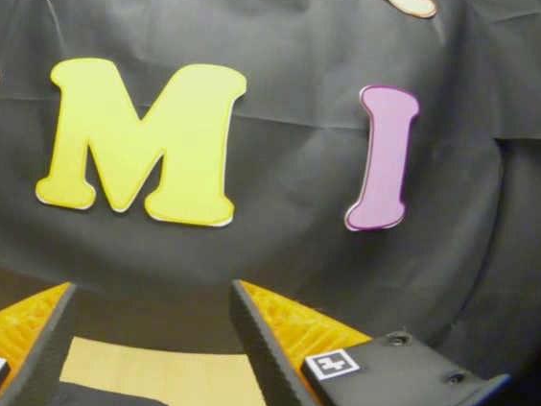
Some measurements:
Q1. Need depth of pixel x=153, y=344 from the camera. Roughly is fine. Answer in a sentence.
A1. Pixel x=153, y=344 has a depth from the camera of 63 centimeters.

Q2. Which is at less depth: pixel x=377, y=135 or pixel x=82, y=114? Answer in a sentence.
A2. Between pixel x=82, y=114 and pixel x=377, y=135, the nearer to the camera turns out to be pixel x=82, y=114.

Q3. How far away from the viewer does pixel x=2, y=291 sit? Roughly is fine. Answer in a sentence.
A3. Pixel x=2, y=291 is at a depth of 50 centimeters.

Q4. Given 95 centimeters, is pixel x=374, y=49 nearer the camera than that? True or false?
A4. True.

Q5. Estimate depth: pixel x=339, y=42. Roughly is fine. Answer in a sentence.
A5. Measured from the camera, pixel x=339, y=42 is 60 centimeters away.

